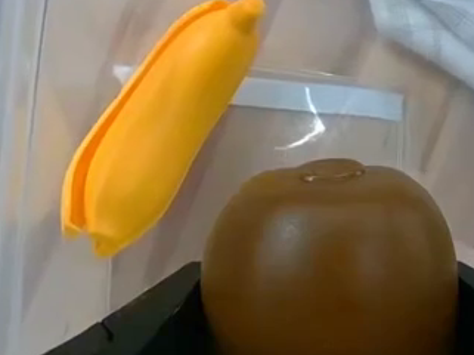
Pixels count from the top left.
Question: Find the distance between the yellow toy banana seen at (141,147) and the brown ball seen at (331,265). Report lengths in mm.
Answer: about 99mm

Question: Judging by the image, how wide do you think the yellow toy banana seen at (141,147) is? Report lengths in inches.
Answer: about 1.3in

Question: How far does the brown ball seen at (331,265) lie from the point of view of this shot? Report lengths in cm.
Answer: about 7.9cm

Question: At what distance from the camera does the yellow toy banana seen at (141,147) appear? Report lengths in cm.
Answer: about 15.6cm

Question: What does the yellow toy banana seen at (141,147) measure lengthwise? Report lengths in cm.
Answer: about 8.9cm

